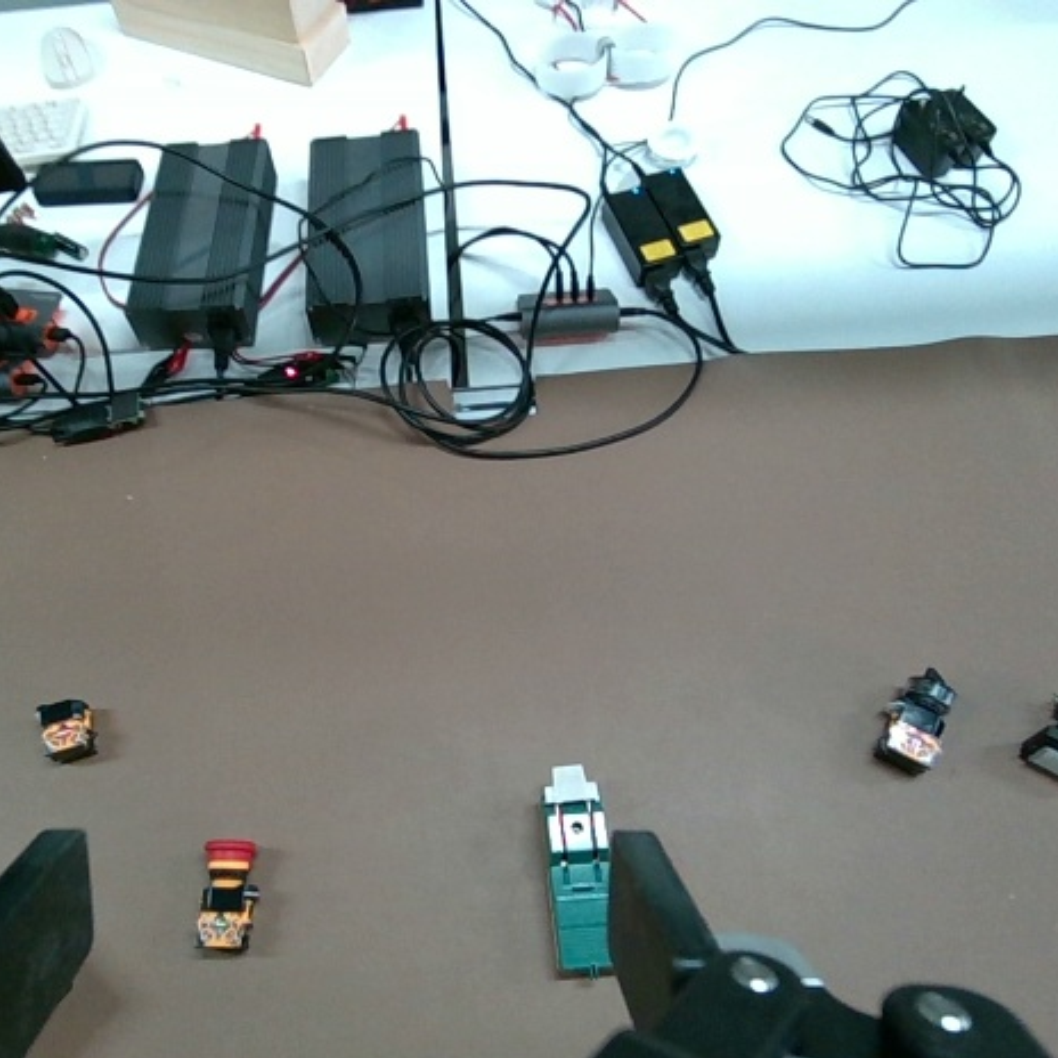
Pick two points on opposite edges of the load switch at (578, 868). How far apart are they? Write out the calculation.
True span ≈ 13.9 cm
Edges: (570, 767), (588, 976)
Span in pixels = √((588 − 570)² + (976 − 767)²) = 210 px
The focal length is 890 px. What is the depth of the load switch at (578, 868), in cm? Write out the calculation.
Distance = focal length × true span ÷ span in pixels = 890 × 13.9 ÷ 210 = 58.9 cm
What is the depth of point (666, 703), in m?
0.700
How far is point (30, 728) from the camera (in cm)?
73.3
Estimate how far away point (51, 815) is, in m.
0.698
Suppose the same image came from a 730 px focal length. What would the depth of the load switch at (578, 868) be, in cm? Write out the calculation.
Distance = focal length × true span ÷ span in pixels = 730 × 13.9 ÷ 210 = 48.3 cm
